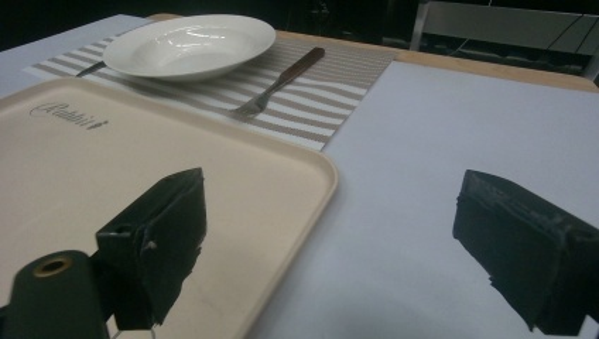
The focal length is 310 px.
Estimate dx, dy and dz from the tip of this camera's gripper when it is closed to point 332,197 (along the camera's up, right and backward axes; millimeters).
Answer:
(-14, 16, -117)

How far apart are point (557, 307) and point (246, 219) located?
0.175 m

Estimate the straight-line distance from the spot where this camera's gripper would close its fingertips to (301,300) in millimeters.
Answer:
90

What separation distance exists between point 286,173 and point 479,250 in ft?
0.577

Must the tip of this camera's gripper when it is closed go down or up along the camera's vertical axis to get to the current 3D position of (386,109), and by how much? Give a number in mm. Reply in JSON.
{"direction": "up", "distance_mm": 68}

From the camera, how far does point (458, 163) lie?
252mm

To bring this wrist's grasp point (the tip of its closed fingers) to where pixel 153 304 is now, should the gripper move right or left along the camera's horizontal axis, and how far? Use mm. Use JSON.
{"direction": "left", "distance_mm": 40}

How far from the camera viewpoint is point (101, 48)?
478 millimetres

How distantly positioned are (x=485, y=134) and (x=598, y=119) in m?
0.118

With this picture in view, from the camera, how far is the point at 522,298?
0.232 ft

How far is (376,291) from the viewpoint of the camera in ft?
0.571

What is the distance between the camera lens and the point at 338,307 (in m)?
0.168

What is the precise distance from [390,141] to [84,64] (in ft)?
1.429

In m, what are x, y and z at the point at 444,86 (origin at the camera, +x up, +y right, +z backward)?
(0.095, 0.167, -0.352)

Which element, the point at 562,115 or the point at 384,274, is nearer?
the point at 384,274

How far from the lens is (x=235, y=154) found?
0.874 feet

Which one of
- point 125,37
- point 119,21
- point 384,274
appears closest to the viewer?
point 384,274

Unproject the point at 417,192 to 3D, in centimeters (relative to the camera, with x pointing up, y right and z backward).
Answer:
(-1.8, 8.9, -23.0)

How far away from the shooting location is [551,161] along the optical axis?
0.823 feet

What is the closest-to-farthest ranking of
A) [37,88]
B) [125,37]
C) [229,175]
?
[229,175]
[37,88]
[125,37]

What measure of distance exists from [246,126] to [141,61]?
19.4 cm

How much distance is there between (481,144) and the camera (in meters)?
0.269

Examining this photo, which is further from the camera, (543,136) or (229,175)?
(543,136)

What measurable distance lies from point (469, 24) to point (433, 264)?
165.6 cm

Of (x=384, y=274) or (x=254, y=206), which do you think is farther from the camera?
(x=254, y=206)

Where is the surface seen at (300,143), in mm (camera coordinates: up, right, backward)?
(23, 1, -276)

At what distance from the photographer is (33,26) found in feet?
2.097
